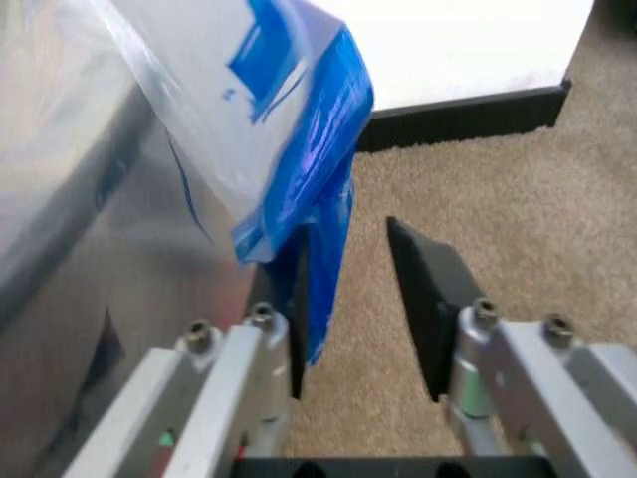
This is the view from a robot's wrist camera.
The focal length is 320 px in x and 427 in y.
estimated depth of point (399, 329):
33.7 cm
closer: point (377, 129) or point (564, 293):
point (564, 293)
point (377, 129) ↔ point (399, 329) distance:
22.2 cm
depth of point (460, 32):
39.1 cm
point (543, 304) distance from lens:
33.9 cm
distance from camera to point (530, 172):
43.6 cm
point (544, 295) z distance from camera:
34.4 cm
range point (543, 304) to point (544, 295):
1.0 cm
